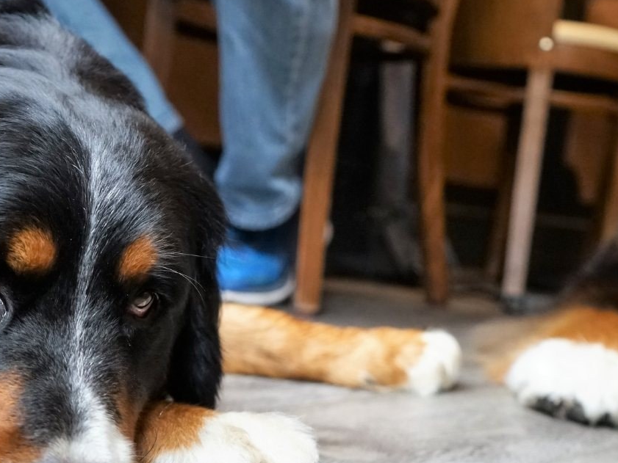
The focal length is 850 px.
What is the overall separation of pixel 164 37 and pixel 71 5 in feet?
1.71

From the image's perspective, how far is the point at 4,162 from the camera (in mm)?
963

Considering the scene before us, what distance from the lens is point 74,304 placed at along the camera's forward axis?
95 centimetres

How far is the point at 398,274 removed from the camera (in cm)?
400

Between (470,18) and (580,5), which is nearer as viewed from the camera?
(470,18)

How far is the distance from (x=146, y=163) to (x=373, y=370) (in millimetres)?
775

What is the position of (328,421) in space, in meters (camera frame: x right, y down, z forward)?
(0.03, 0.32, 1.44)

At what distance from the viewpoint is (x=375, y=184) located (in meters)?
4.18

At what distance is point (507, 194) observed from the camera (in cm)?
424

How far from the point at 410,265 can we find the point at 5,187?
3.27 metres

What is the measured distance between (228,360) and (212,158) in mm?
2396

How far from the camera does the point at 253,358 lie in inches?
68.1

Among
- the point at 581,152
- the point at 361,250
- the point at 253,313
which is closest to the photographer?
the point at 253,313

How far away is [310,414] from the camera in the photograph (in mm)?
1468

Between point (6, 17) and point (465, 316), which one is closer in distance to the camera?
point (6, 17)

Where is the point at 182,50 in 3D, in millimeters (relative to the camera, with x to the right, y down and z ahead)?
(-554, -802, 3822)

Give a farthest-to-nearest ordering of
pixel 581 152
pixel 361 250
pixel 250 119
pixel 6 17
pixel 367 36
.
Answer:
pixel 581 152 > pixel 361 250 > pixel 367 36 > pixel 250 119 > pixel 6 17

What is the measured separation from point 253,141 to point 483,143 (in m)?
3.00

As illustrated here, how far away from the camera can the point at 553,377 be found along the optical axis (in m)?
1.64

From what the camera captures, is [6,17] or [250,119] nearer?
[6,17]

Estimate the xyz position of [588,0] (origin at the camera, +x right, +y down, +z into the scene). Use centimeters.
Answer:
(168, -140, 494)

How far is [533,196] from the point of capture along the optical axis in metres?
3.37

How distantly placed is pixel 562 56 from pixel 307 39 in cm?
140
